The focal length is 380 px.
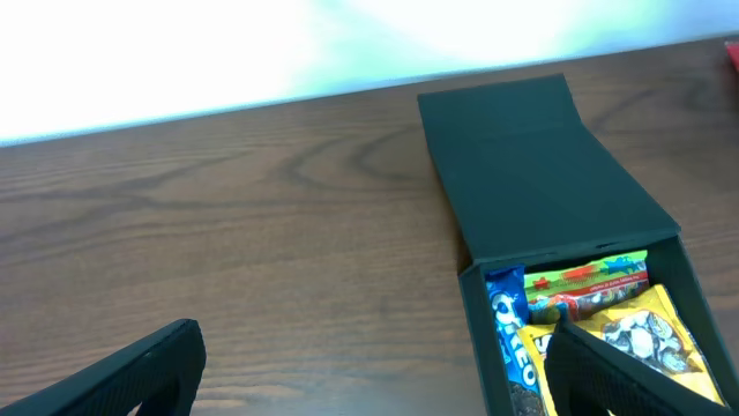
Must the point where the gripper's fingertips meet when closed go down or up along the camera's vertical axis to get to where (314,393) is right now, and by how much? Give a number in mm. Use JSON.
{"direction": "down", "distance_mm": 157}

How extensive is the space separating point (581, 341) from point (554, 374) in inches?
0.61

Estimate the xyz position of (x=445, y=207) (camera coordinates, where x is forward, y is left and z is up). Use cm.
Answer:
(44.7, -8.6, 0.1)

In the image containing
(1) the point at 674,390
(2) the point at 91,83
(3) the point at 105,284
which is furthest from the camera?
(2) the point at 91,83

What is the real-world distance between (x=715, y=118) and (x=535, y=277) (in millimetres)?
341

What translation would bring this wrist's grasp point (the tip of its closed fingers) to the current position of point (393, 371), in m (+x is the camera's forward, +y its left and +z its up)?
(0.296, -0.023, -0.137)

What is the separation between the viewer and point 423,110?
0.487 meters

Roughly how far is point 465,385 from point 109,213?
45.7 cm

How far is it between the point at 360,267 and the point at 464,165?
168 mm

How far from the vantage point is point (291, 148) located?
1.558ft

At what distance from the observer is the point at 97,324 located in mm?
411

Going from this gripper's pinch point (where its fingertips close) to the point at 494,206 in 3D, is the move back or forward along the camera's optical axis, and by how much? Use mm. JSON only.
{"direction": "forward", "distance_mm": 295}

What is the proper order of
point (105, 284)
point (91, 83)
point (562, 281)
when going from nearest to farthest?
point (562, 281), point (105, 284), point (91, 83)

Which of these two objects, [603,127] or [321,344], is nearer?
[321,344]

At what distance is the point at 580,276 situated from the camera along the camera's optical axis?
38.9cm

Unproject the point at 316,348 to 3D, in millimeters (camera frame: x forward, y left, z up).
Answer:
(399, 59, -149)

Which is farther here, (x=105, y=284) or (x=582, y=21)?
(x=582, y=21)

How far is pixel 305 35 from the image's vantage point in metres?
0.441

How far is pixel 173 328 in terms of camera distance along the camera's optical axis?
0.280 ft

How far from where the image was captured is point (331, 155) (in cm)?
47.1

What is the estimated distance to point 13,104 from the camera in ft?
1.531

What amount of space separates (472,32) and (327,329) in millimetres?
399

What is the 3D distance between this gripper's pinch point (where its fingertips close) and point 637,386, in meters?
0.056

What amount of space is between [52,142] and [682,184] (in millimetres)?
798

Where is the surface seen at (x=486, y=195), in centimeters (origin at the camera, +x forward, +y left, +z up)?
(40.2, -12.2, 1.3)

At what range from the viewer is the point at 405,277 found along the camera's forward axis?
422 mm

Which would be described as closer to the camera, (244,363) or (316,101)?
(244,363)
